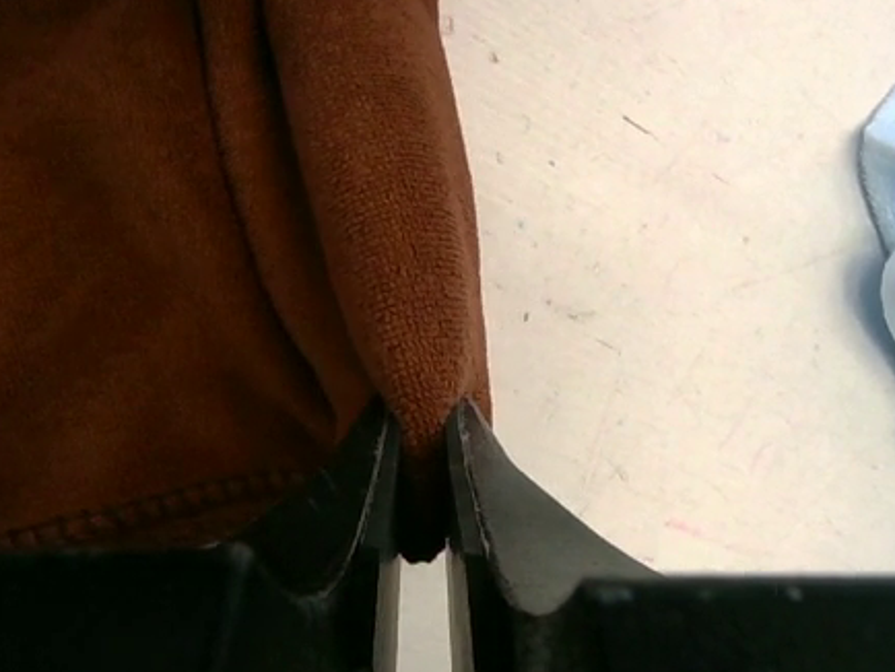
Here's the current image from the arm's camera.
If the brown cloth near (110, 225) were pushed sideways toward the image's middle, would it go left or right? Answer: Right
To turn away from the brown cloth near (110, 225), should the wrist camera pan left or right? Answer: Right
